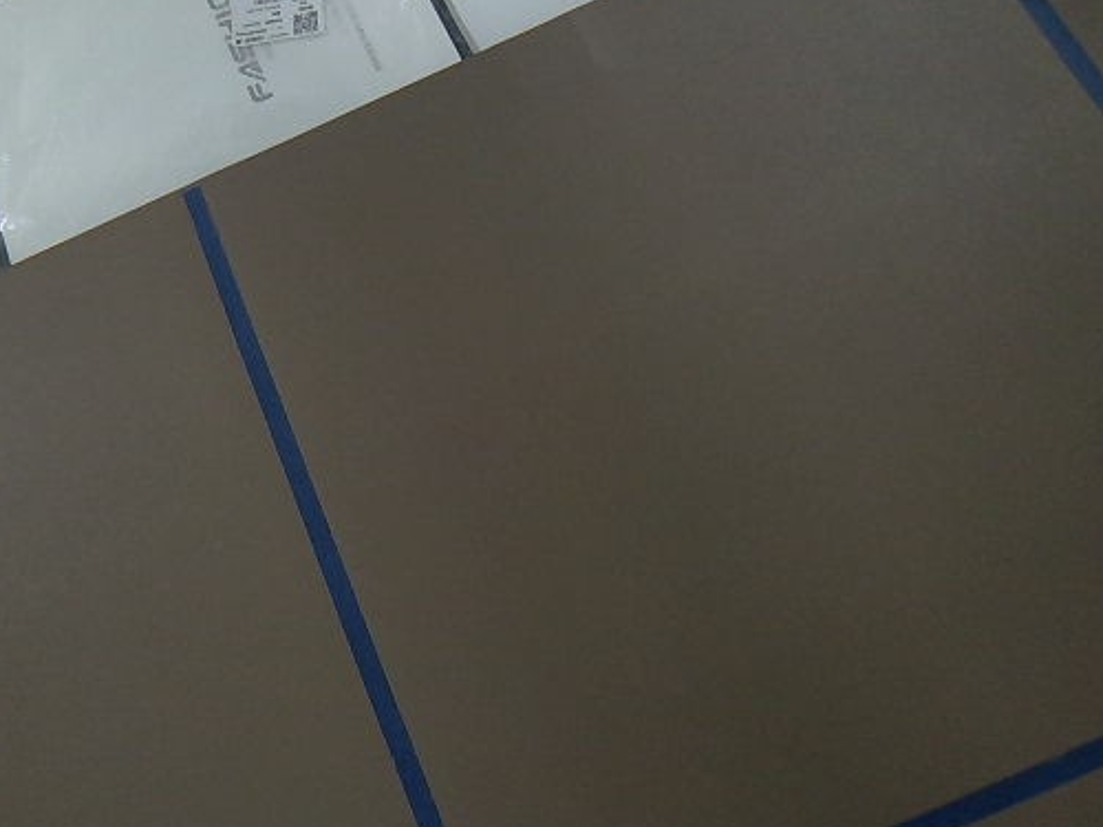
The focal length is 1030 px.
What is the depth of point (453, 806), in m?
0.424
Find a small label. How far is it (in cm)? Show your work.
Location: (270, 16)
Edges: (235, 22), (323, 15)
Size in the image = √((323 − 235)² + (22 − 15)²) = 88 px
True size ≈ 5.8 cm
Depth = focal length × true size ÷ size in the image = 1030 × 5.8 ÷ 88 = 67.9 cm
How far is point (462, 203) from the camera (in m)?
0.493
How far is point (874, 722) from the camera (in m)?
0.407
